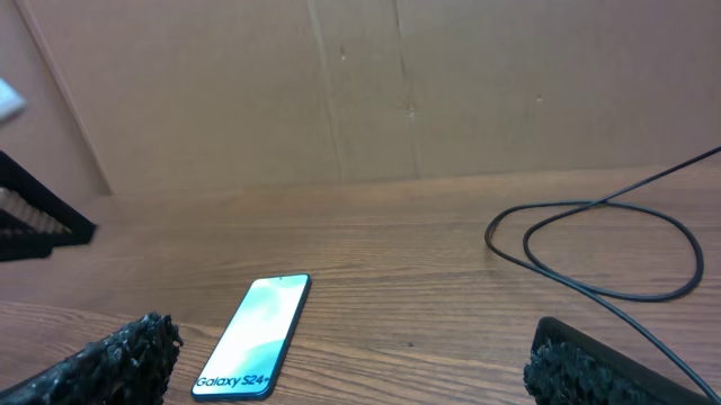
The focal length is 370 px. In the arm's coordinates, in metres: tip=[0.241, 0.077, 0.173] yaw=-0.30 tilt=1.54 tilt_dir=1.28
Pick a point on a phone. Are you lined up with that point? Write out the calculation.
Phone: pixel (241, 370)
Going straight down, the gripper lands: below the picture
Error right in the picture ≈ -0.144 m
Error up in the picture ≈ 0.155 m
Picture right, in the arm's axes = (cos(yaw), sin(yaw)) = (cos(-0.30), sin(-0.30)) = (0.955, -0.296)
Picture up, in the arm's axes = (-sin(yaw), cos(yaw)) = (0.296, 0.955)
Move = error right * picture right + error up * picture up = -0.144 * (0.955, -0.296) + 0.155 * (0.296, 0.955) = (-0.092, 0.191) m
Goal = tip + move = (0.241, 0.077) + (-0.092, 0.191) = (0.149, 0.268) m
Distance to move = sqrt((-0.092)^2 + 0.191^2) = 0.212 m
Lined up (within 0.02 m)? 0.212 >= 0.02, so no
